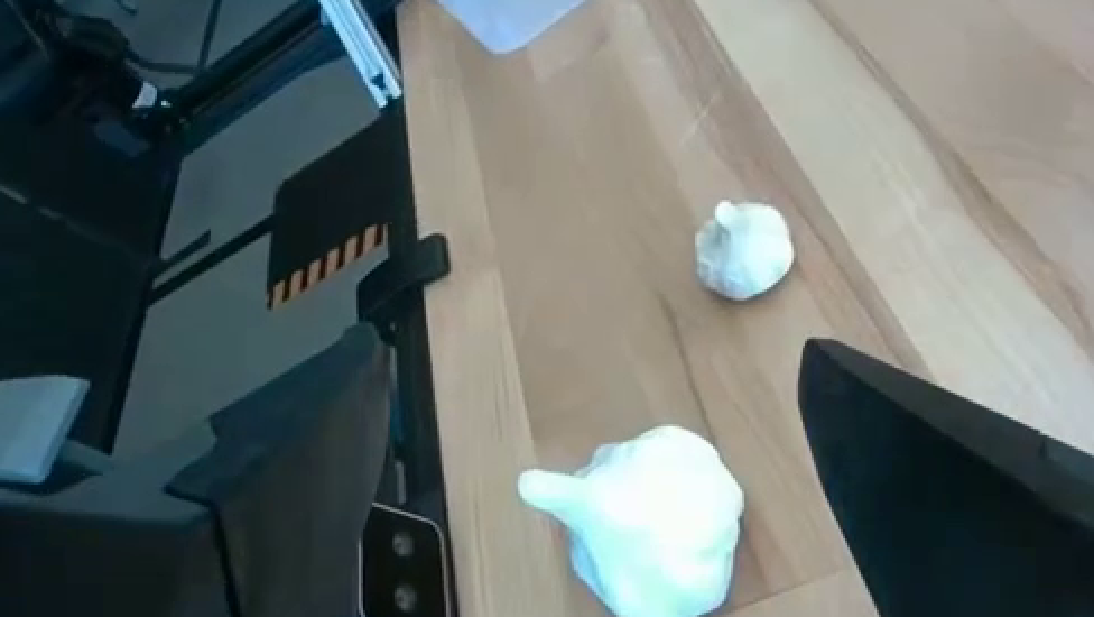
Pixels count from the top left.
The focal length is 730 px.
In image terms, the vertical direction the small garlic bulb located at (x=740, y=250) must move to reach the large garlic bulb located at (x=646, y=512) is down.
To bring the small garlic bulb located at (x=740, y=250) to the horizontal middle of the image, push it to the left.
